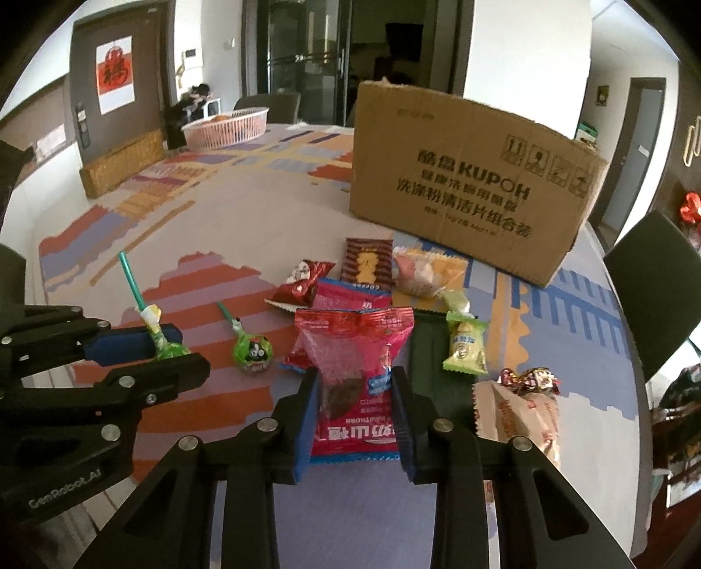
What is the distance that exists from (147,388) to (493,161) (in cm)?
26.4

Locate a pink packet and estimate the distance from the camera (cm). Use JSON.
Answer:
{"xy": [357, 431], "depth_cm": 10.1}

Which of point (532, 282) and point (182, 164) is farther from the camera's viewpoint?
point (182, 164)

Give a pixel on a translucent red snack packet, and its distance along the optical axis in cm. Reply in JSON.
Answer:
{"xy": [357, 346], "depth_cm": 11.2}

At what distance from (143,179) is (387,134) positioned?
590mm

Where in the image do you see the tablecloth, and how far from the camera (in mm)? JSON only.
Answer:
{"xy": [263, 206], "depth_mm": 312}

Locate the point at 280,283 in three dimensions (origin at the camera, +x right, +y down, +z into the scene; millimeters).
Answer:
(-62, -15, 220)

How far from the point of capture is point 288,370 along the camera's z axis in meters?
0.165

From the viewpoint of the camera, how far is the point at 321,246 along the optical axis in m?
0.256

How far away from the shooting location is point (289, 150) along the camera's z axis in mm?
485

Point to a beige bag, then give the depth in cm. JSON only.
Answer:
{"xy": [517, 416], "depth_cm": 11.0}

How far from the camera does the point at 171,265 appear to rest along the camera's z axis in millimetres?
231

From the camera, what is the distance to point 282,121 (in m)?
0.770

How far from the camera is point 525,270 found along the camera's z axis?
228 millimetres

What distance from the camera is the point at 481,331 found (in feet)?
0.528

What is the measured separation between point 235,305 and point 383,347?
140 millimetres

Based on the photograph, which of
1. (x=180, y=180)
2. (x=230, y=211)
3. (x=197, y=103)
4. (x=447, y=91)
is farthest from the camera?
(x=197, y=103)

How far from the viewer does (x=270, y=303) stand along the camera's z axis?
0.189 m

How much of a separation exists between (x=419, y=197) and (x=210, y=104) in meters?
2.269

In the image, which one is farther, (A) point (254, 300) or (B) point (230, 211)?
(B) point (230, 211)

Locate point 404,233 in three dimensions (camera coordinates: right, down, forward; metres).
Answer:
(0.053, -0.072, 0.277)
